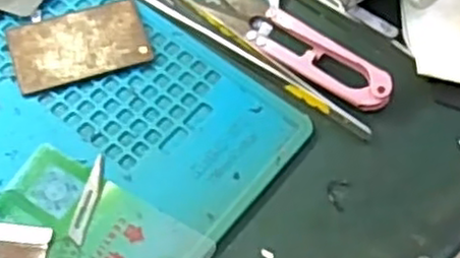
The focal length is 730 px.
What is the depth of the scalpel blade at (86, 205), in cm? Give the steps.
Opposite edges: (103, 157), (72, 242)
Real size ≈ 3.7 cm
Size in pixels = sqrt((103 - 72)^2 + (242 - 157)^2) = 90 px
Distance from the camera = focal length * real size / size in pixels = 730 * 3.7 / 90 = 30.0 cm
